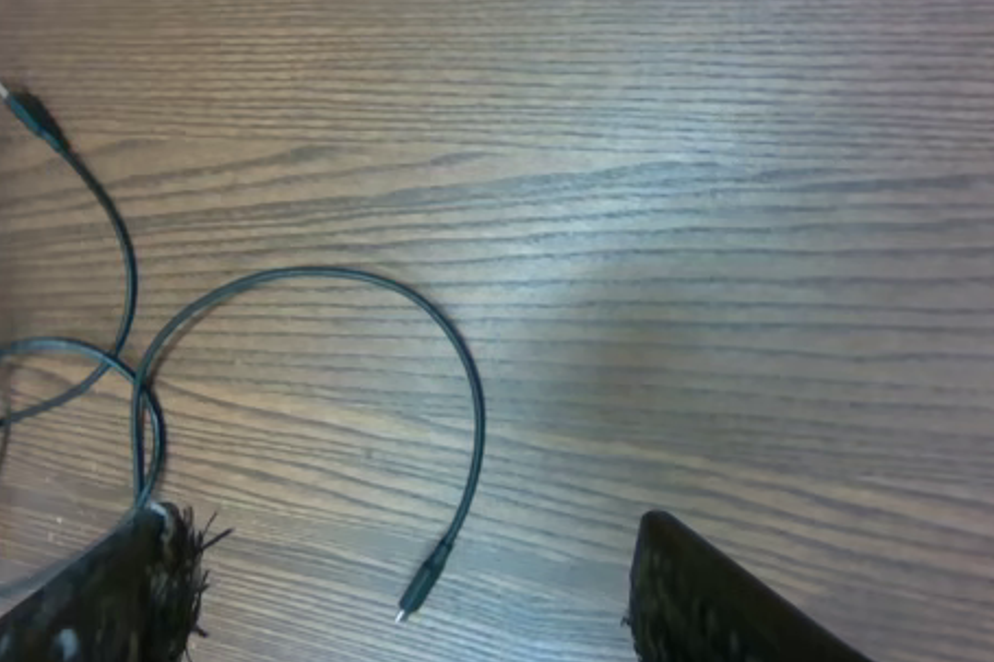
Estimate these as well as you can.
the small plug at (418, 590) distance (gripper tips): 249 mm.
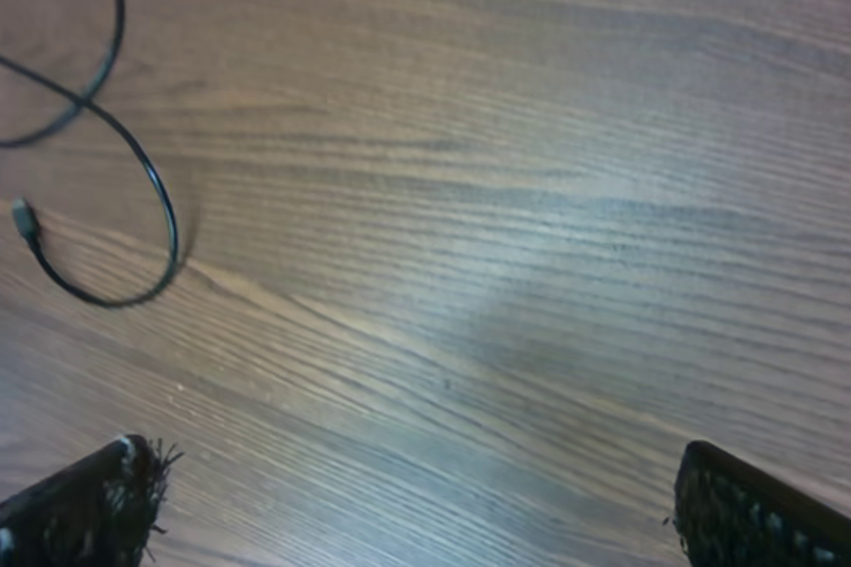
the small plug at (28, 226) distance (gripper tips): 410 mm.
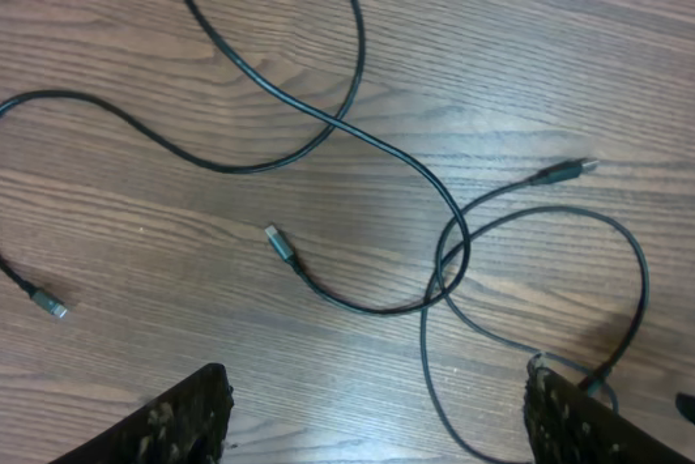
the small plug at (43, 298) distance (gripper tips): 356 mm.
